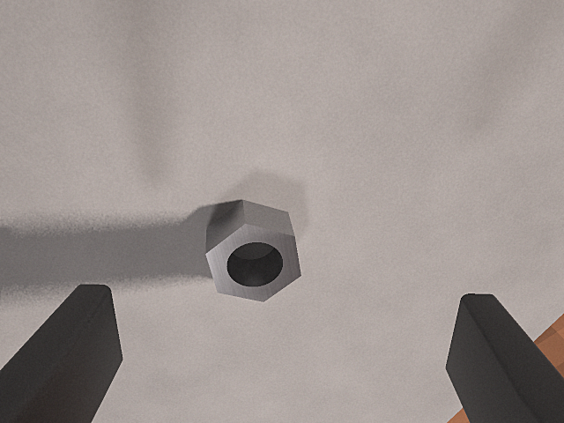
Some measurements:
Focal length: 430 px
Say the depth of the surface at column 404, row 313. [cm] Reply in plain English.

From the viewpoint of this photo, the surface at column 404, row 313 is 16.4cm away.

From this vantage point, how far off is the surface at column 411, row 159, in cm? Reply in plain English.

Along the camera's viewing axis, the surface at column 411, row 159 is 13.0cm out.

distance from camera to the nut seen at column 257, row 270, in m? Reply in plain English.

Seen from the camera, the nut seen at column 257, row 270 lies at a depth of 0.136m.

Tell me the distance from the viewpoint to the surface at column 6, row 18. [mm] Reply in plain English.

Looking through the camera, the surface at column 6, row 18 is about 97mm away.

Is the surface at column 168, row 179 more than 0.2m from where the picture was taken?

Nope

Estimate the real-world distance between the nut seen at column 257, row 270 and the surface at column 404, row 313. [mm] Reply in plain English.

The nut seen at column 257, row 270 and the surface at column 404, row 313 sit about 64mm from each other.

